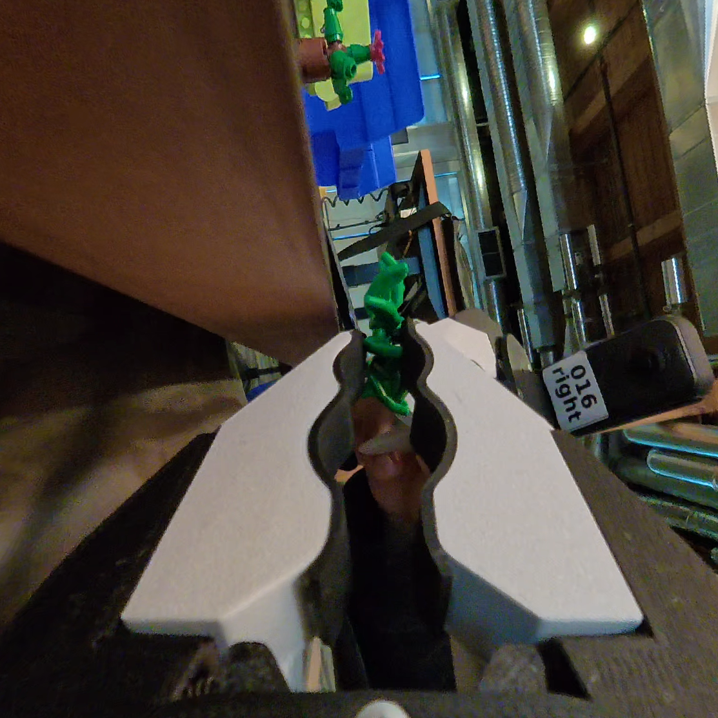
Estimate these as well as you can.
- depth of the spot at pixel (626, 382)
I need it in mm. A rough figure will do.
- It's about 258 millimetres away.
- Report the depth value at the spot at pixel (257, 508). I need it in mm. A rough figure will do.
- Its depth is about 79 millimetres.
- Please estimate how far the spot at pixel (93, 412) lies from the spot at pixel (257, 508). I need it in mm. A rough figure will do.
- ~156 millimetres
- How far does the spot at pixel (398, 625) sit from the spot at pixel (658, 184) (mm)? A rough figure will do.
- I'd say 4613 millimetres.
